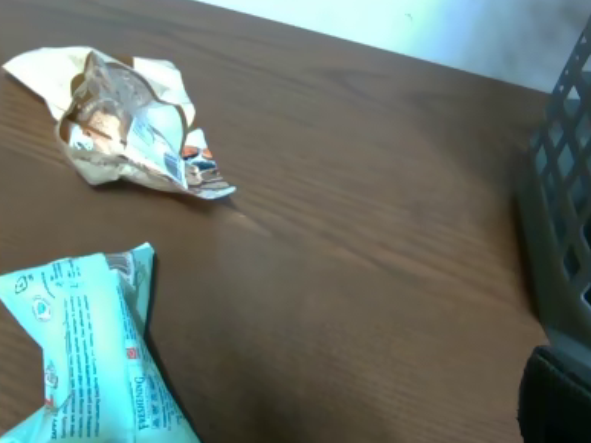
Operator: In this photo, does the spot at pixel (561, 40) lie less than 87 cm from the point the shot was taken from? True or false?
Robot: True
Operator: What's the depth of the spot at pixel (562, 326) in this frame? Report lengths in centimetres.
Robot: About 30.5 cm from the camera.
Operator: camera to the spot at pixel (206, 75) distance pls
Report lengths in centimetres.
Robot: Roughly 46.3 cm from the viewpoint.
Operator: Which is closer: the spot at pixel (122, 417), the spot at pixel (431, 60)?
Robot: The spot at pixel (122, 417), by the look of it.
Operator: Along the viewing direction, how far away is the spot at pixel (382, 147)? Report lengths in centimetres.
Robot: Estimated at 44.0 cm.
